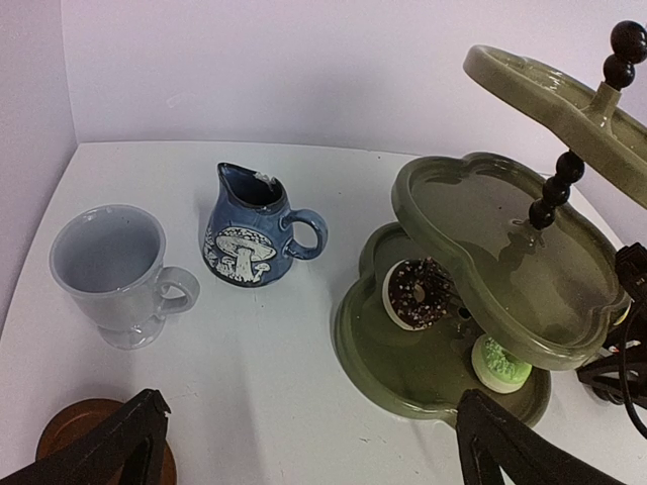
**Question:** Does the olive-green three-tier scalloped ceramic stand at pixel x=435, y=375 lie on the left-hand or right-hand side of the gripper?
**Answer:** right

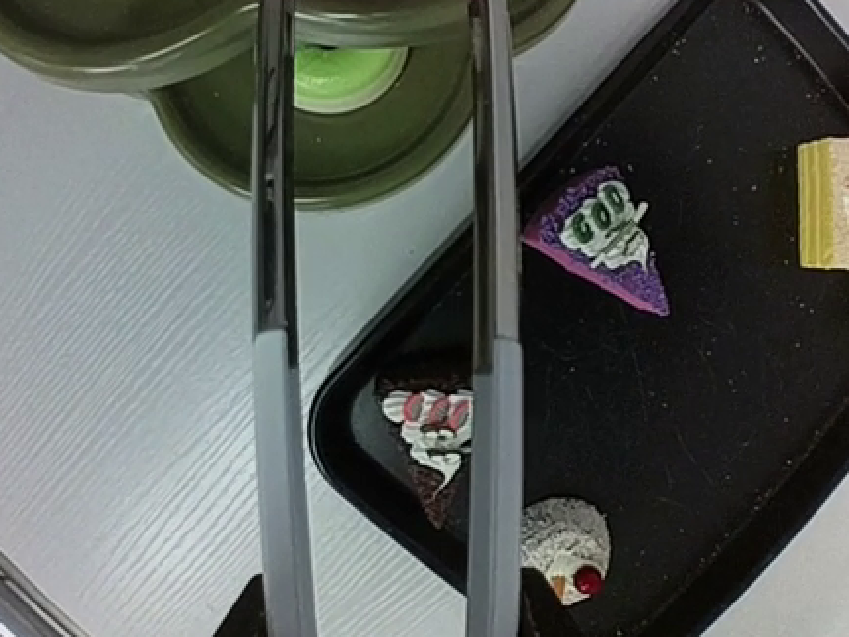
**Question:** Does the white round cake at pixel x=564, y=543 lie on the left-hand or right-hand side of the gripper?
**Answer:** right

